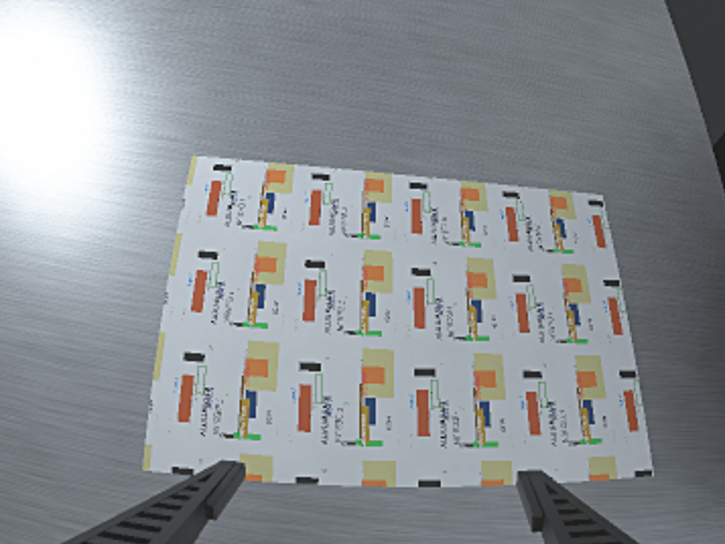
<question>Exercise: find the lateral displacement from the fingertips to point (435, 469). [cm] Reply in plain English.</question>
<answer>Centering the tool tip on point (435, 469) calls for a sideways translation of 1.6 cm right.</answer>
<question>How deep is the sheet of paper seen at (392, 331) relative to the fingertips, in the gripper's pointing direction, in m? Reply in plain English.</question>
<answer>Along where the gripper points, the separation between its tips and the sheet of paper seen at (392, 331) is 0.240 m.</answer>
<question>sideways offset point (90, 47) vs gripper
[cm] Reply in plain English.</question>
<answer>Lining my fingers up with point (90, 47) takes a sideways move of 25.3 cm left.</answer>
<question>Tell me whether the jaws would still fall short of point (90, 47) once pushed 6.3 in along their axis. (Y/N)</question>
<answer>Y.</answer>
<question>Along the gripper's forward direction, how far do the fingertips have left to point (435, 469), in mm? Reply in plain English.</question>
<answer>The along-axis distance from the fingertips to point (435, 469) works out to 199 mm.</answer>
